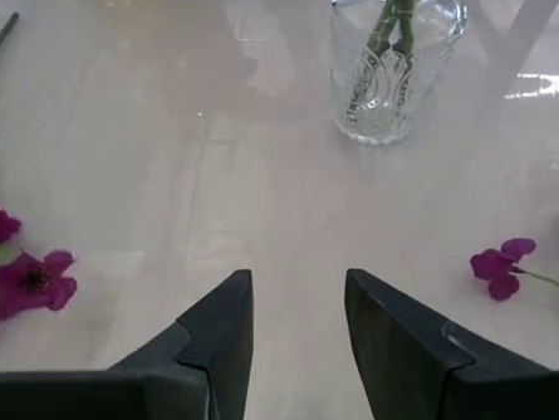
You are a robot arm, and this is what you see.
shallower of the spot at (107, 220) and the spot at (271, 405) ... spot at (271, 405)
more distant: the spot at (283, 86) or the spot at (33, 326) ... spot at (283, 86)
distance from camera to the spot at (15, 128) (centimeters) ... 28.1
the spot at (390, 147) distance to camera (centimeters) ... 27.0
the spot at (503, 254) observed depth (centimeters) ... 20.3
